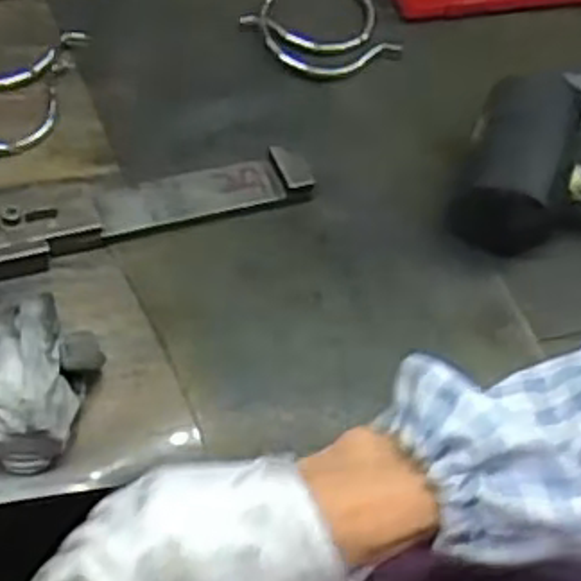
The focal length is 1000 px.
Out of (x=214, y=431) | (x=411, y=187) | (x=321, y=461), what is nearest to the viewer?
(x=321, y=461)

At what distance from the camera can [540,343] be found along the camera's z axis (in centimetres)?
68.4

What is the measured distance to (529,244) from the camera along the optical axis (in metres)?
0.71

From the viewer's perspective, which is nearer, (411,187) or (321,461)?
(321,461)

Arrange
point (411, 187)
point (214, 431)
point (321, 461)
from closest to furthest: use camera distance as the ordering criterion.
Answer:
1. point (321, 461)
2. point (214, 431)
3. point (411, 187)

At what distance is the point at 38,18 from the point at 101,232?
0.24 metres

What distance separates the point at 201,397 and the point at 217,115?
0.24 metres

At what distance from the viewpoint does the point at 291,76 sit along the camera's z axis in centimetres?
79.3

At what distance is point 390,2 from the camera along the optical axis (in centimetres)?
84.9

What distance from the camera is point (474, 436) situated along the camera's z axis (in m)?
0.40

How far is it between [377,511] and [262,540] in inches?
1.87

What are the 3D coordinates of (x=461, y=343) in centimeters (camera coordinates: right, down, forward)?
(10.8, 3.4, 66.4)

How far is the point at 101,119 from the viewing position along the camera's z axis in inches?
28.64

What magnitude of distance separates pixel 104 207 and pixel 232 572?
1.097 ft

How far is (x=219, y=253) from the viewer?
0.67m

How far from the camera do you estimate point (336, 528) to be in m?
0.41

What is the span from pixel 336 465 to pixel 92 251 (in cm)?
28.9

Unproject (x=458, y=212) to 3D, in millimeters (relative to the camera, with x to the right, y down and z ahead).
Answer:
(114, -54, 721)

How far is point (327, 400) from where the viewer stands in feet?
2.02

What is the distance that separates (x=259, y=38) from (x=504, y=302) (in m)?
0.29

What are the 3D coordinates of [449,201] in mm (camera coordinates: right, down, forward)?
(109, -62, 725)
